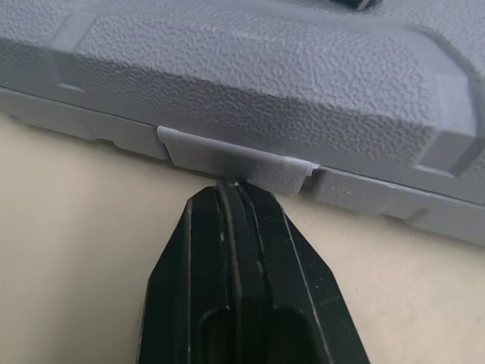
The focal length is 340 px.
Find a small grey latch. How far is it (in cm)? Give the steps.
Location: (280, 173)
Edge pixels: (167, 146), (304, 179)
Apparent span = sqrt((304 - 167)^2 + (179 - 146)^2) = 141 px
True span ≈ 3.6 cm
Distance from the camera = focal length * true span / apparent span = 340 * 3.6 / 141 = 8.7 cm
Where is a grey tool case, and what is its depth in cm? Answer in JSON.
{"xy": [189, 56], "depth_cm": 7.1}
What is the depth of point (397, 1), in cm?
7.7
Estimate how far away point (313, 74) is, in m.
0.07
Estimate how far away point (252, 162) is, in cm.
8.3
